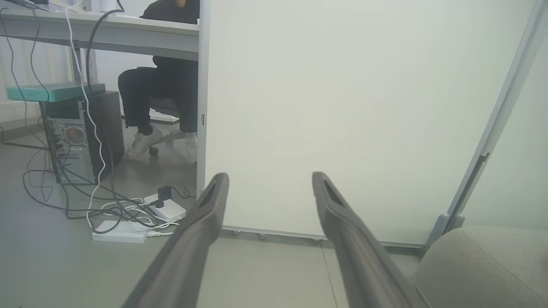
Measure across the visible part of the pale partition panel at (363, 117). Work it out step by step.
True size ≈ 95.3 cm
Edge pixels: (207, 112), (486, 122)
Size in the image = √((486 - 207)² + (122 - 112)²) = 279 px
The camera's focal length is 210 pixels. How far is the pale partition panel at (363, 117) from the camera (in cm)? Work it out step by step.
Depth = focal length · true size / size in the image = 210 · 95.3 / 279 = 71.7 cm
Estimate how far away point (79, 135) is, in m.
1.012
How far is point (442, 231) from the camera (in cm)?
85.3
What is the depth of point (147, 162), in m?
1.510
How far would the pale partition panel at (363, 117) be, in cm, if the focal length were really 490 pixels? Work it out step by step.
Depth = focal length · true size / size in the image = 490 · 95.3 / 279 = 167.4 cm
